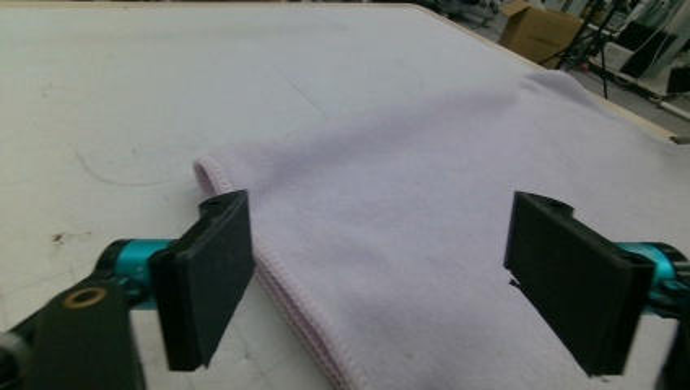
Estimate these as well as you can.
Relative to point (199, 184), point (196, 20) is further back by fifteen centimetres.
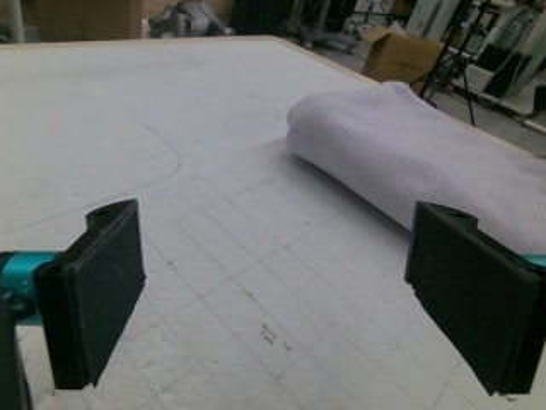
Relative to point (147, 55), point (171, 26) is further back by one hundred eighty-nine centimetres.
